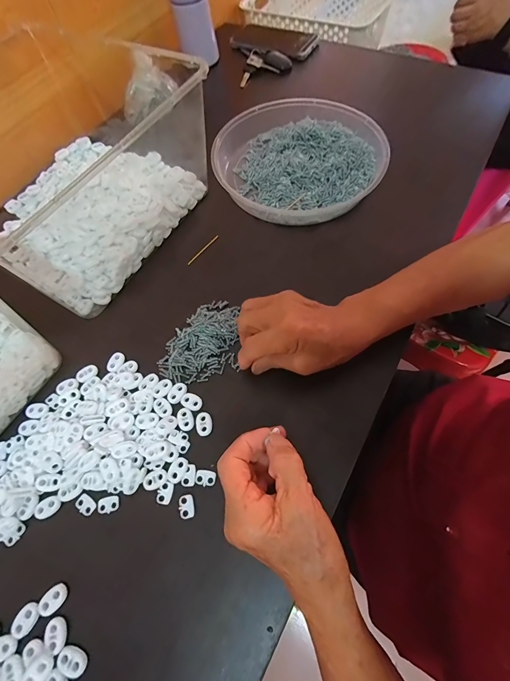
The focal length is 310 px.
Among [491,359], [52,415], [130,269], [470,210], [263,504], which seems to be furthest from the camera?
[470,210]

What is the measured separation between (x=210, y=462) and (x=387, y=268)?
0.322 meters

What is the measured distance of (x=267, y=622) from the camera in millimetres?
241

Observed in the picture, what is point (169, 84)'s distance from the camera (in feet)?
1.721

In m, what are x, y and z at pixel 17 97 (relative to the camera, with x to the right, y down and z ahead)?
(-0.337, -0.345, 0.440)

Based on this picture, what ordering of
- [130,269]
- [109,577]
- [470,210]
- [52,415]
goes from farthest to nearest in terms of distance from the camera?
1. [470,210]
2. [130,269]
3. [52,415]
4. [109,577]

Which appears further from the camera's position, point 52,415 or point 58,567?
point 52,415

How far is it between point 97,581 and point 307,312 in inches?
11.29

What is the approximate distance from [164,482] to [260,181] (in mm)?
401

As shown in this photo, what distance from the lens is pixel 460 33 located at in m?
0.668

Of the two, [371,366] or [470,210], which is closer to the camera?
[371,366]

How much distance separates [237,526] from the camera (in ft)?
0.628

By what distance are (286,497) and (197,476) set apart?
0.114 meters

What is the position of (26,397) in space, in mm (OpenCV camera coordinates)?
(-237, 59, 321)

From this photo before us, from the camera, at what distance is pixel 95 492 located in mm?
285

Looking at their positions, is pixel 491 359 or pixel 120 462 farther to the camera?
pixel 491 359

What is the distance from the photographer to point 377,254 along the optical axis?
1.319 feet

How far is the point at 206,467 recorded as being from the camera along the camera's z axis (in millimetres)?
289

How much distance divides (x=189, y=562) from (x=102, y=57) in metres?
0.724

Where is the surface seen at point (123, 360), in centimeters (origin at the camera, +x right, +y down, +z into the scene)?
(-14.4, 2.2, 33.9)

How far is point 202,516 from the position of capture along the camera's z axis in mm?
273

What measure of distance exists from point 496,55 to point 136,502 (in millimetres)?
1068

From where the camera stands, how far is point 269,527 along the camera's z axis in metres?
0.190
